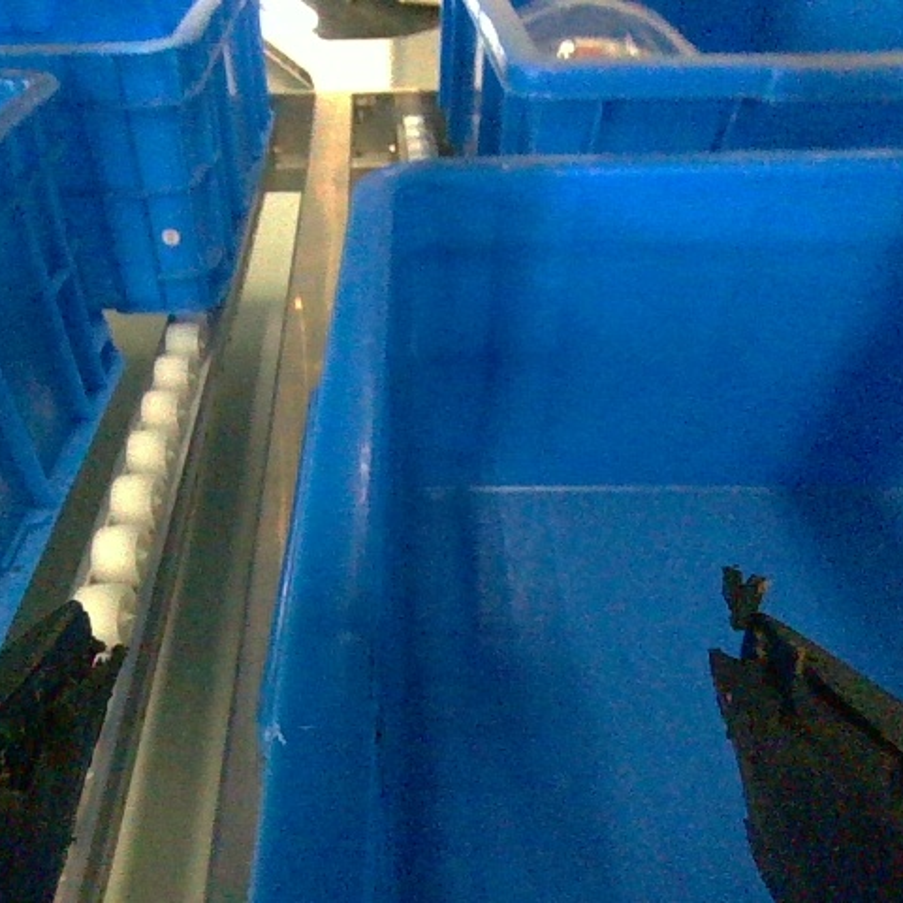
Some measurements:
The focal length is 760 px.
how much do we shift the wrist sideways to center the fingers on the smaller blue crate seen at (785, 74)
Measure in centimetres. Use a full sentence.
The lateral move that lines the hand up with the smaller blue crate seen at (785, 74) is 18.6 cm right.

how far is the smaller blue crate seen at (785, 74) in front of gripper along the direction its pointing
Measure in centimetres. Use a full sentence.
In the gripper's forward direction, the gap from the tips to the smaller blue crate seen at (785, 74) measures 30.9 cm.

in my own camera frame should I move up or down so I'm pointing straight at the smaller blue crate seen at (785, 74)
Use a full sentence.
To line up on the smaller blue crate seen at (785, 74), the camera view shows the gripper should go up.

